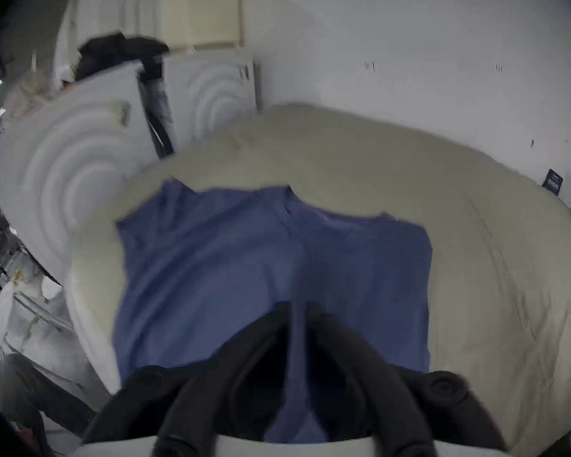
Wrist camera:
What's the depth of point (224, 255) in this frame in m? Leave out the unit.
=> 0.263
Quick one: point (296, 213) nearer the lens than point (213, 297)? Answer yes or no.
=> no
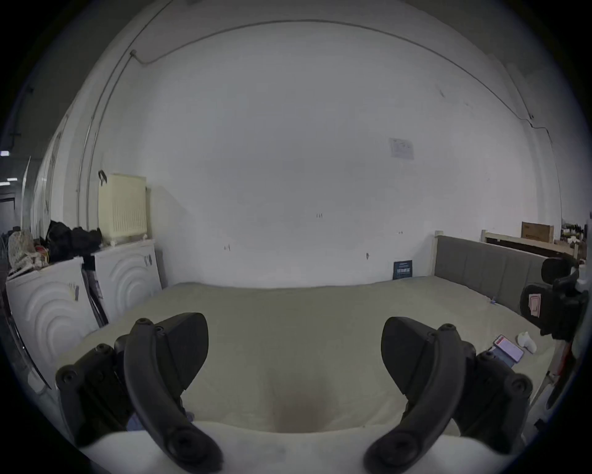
What's the depth of point (174, 227) in this frame in m? Leave out the unit.
=> 1.151
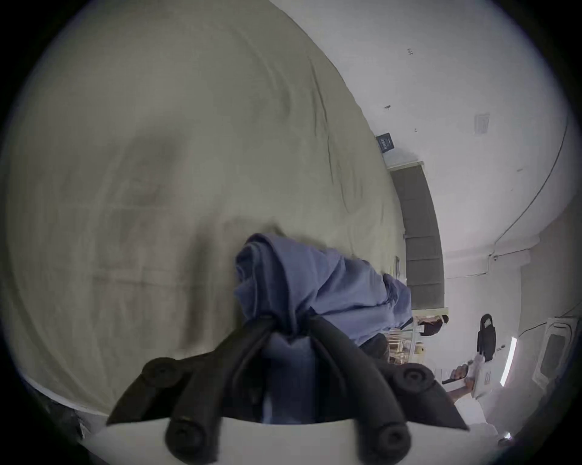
What's the depth of point (385, 179) in this frame in m? Leave out the unit.
=> 0.818
